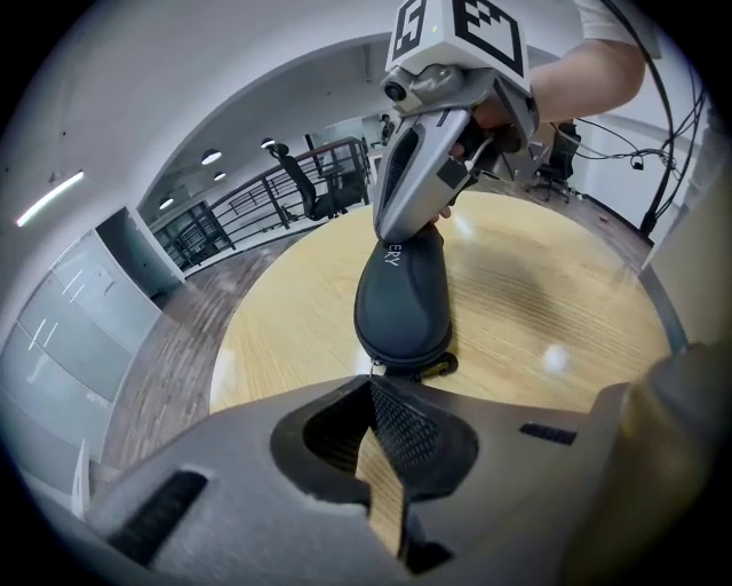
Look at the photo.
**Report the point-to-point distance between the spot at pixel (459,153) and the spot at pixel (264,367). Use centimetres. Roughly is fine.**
24 cm.

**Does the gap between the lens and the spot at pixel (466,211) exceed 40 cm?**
No.

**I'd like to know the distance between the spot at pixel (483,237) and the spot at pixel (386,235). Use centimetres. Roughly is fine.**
17 cm.

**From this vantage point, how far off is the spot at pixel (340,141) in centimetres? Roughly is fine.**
164 cm.

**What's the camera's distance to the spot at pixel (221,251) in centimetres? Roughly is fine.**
310 cm.

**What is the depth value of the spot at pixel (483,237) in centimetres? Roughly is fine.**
21 cm.

